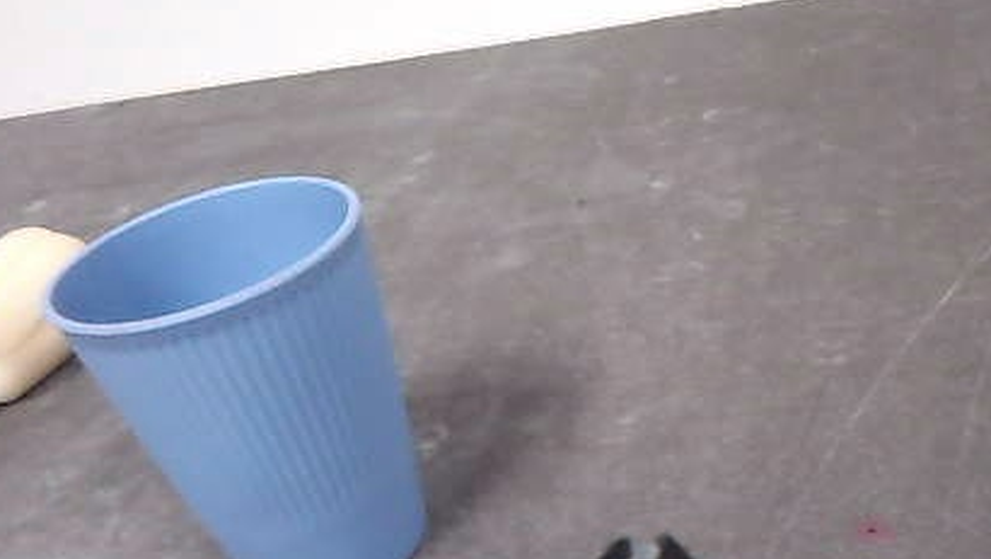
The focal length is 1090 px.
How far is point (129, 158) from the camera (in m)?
0.714
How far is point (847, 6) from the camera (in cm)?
68.7
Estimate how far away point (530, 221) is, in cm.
51.5
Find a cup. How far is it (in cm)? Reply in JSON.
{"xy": [225, 315], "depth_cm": 25.5}
